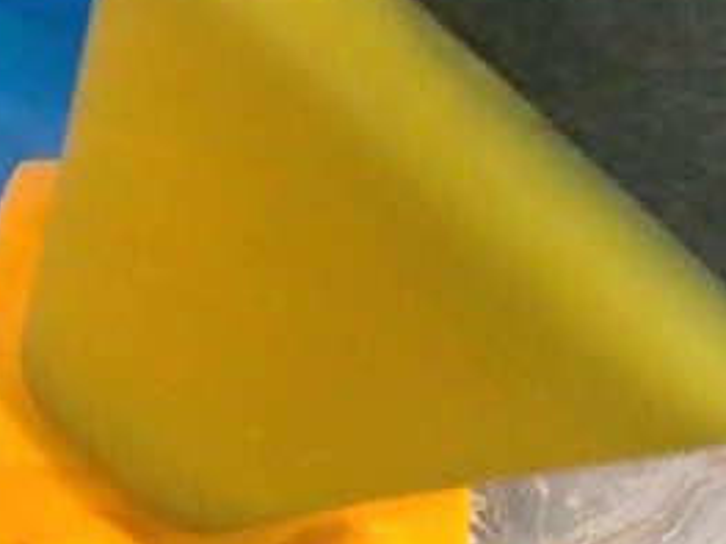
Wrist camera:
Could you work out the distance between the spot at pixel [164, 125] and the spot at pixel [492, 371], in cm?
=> 2 cm
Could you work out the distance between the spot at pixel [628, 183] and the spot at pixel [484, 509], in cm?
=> 32 cm
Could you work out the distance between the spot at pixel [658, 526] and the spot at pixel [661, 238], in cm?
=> 32 cm
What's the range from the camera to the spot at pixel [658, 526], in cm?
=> 34 cm
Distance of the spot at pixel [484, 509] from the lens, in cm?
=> 35 cm
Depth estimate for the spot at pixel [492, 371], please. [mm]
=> 48 mm
